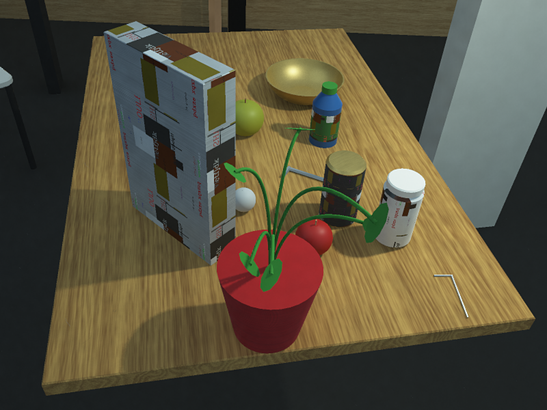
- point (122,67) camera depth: 74.5 cm
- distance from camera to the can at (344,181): 85.9 cm
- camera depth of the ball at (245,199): 92.1 cm
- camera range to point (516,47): 175.0 cm
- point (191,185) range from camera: 77.1 cm
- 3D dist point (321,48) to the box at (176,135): 83.8 cm
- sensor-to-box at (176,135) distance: 73.5 cm
